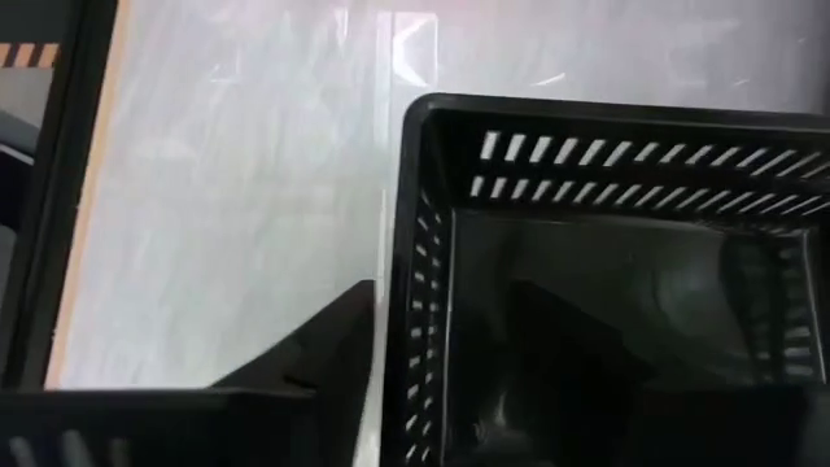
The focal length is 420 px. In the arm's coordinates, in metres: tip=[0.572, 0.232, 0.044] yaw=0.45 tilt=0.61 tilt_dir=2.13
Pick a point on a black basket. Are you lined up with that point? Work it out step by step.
Black basket: at (546, 164)
Where the gripper would land, going straight down: (453, 312)
Error right in the image ~ 0.024 m
Error up in the image ~ 0.035 m
Image right, in the arm's axes = (cos(yaw), sin(yaw)) = (cos(0.45), sin(0.45)) = (0.900, 0.435)
Image up, in the arm's axes = (-sin(yaw), cos(yaw)) = (-0.435, 0.900)
Move = error right * image right + error up * image up = 0.024 * (0.900, 0.435) + 0.035 * (-0.435, 0.900) = (0.006, 0.042) m
Target = tip + move = (0.572, 0.232) + (0.006, 0.042) = (0.578, 0.274) m
Distance to move = sqrt(0.006**2 + 0.042**2) = 0.042 m
Lined up (within 0.02 m)? 0.042 >= 0.02, so no
